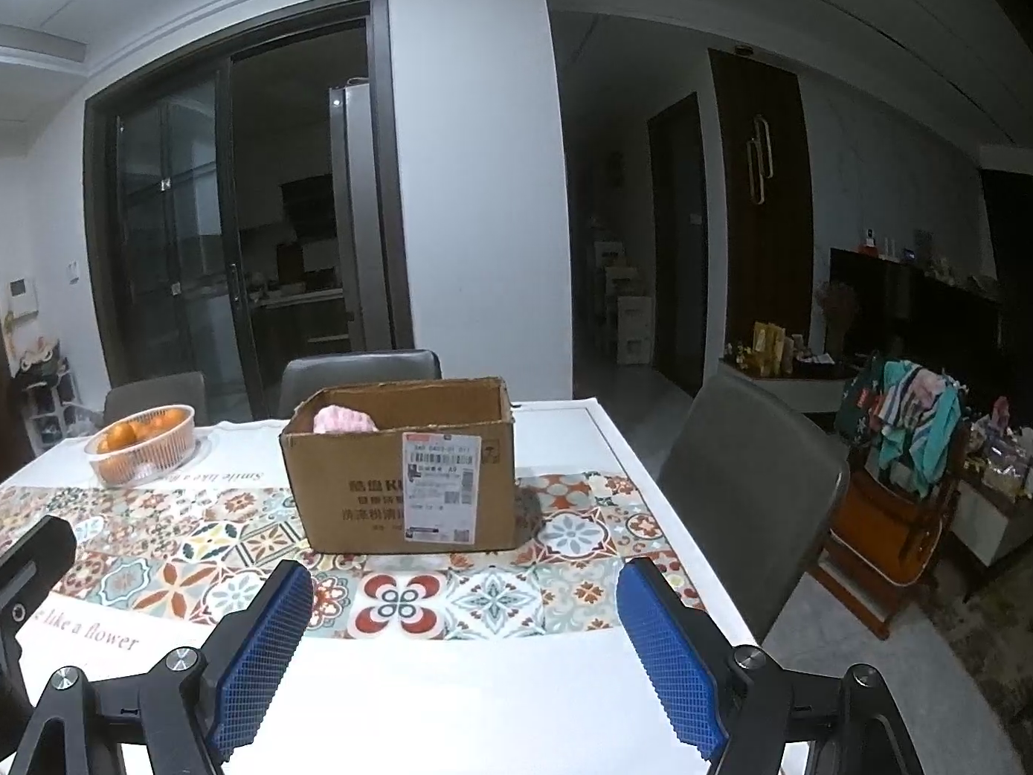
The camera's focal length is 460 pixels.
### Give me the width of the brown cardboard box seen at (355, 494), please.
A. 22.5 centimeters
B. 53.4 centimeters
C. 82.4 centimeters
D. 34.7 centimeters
A

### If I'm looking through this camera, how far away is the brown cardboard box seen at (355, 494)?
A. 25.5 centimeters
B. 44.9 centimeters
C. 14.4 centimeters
B

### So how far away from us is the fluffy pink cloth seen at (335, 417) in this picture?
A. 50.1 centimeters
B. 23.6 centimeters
A

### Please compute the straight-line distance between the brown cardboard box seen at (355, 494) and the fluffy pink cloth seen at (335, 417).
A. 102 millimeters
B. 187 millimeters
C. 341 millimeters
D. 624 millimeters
A

